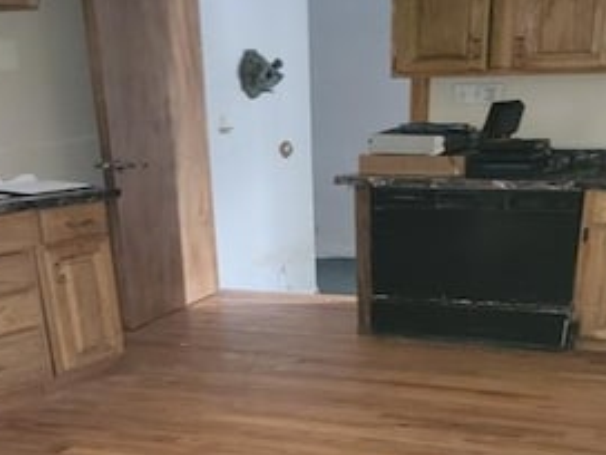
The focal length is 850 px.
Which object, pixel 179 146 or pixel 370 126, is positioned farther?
pixel 370 126

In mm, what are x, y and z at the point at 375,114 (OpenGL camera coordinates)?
(613, 949, -7558)

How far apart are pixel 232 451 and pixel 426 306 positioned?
4.79 ft

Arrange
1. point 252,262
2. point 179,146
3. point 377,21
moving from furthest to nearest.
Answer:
point 377,21 > point 252,262 > point 179,146

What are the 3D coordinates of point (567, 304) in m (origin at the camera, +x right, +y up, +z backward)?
(1.14, -0.34, -3.75)

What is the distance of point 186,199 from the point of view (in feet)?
16.1

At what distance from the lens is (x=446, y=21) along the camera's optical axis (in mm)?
4016

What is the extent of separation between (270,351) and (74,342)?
925mm

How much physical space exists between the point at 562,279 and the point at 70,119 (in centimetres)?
255

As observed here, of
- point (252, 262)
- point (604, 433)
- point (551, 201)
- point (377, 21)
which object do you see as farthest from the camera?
point (377, 21)

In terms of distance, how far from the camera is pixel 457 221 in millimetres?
3828

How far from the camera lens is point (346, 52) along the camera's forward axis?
758 cm

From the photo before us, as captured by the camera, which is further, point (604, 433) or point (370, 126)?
point (370, 126)

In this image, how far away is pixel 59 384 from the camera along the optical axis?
3.45 meters

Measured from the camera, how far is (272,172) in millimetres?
5988

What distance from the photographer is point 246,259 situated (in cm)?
571

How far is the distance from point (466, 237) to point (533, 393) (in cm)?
81

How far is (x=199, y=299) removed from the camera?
16.3 feet

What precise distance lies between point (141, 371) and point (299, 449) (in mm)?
1123

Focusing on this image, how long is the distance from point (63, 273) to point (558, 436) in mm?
2014

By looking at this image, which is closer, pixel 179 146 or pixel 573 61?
pixel 573 61

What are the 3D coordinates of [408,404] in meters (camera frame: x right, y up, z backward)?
(0.40, -0.68, -3.21)

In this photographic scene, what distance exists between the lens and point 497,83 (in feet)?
14.2
